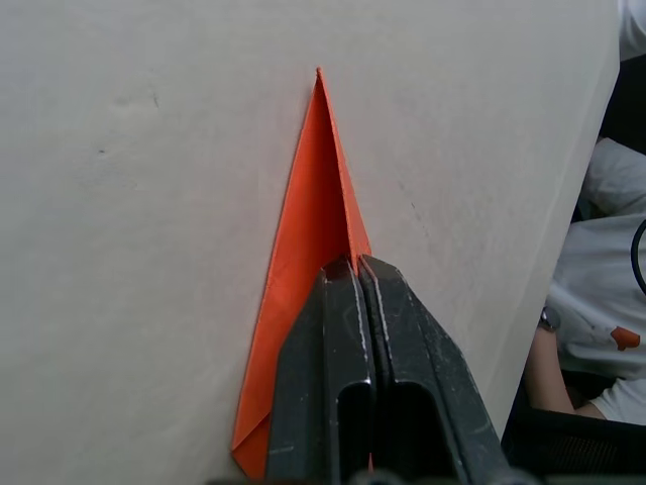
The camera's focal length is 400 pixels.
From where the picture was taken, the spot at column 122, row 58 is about 7.7 cm away.
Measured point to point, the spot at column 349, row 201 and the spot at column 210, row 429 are 6.7 cm apart.
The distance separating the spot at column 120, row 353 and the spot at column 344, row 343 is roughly 4.5 cm.
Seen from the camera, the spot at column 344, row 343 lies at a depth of 6.3 cm.
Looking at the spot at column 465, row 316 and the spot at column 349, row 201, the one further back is the spot at column 465, row 316.
